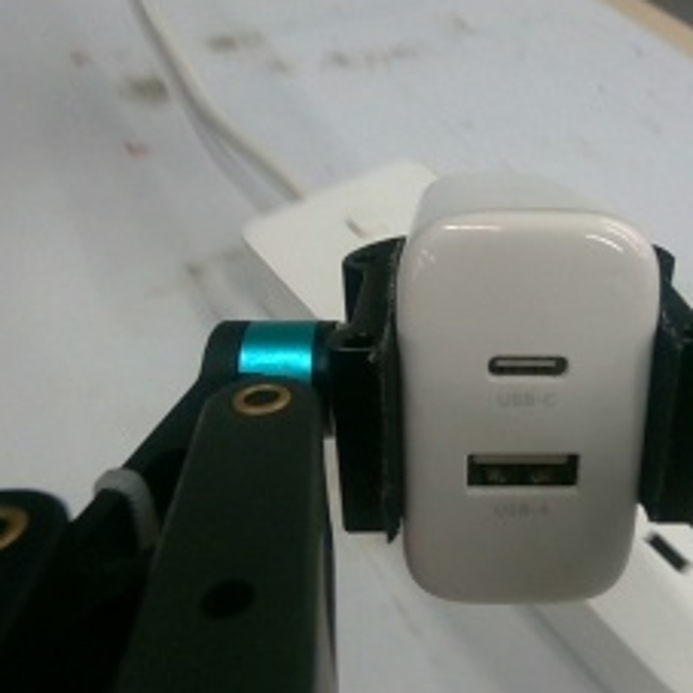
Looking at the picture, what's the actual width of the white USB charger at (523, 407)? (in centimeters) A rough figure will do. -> 3 cm
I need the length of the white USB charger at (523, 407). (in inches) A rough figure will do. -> 2 in
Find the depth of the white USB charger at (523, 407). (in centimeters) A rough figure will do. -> 9 cm
